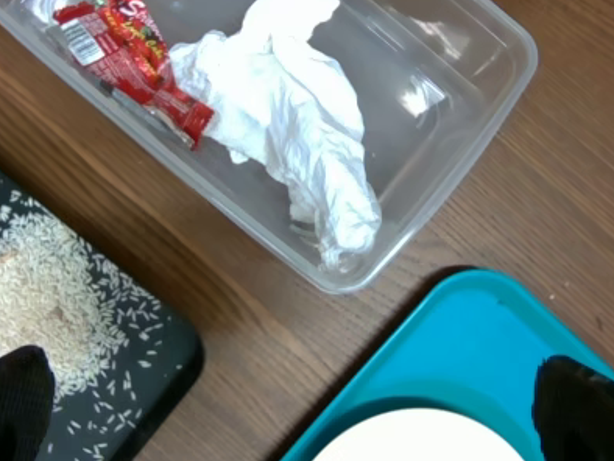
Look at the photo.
> how much sideways and how much vertical for the gripper to target the red wrapper
(in centimeters) Return JSON. Use signs: + is right and down.
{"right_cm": -12.5, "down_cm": -1.4}
> how much sideways and how much vertical for the gripper to target the white plate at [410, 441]
(in centimeters) Return JSON. Positive means right and down.
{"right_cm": 8.1, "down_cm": 24.2}
> The teal tray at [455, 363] — depth (centimeters)? Return JSON.
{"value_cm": 37.1}
> Does the teal tray appear on the left or right relative to the tool tip? Return JSON.
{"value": "right"}
> How much more must the gripper move forward for its fingers to be level with the white plate (centimeters)? Return JSON.
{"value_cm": 17.5}
> Would moving the gripper 60 cm in its pointing direction leave it still before the red wrapper? Return JSON.
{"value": false}
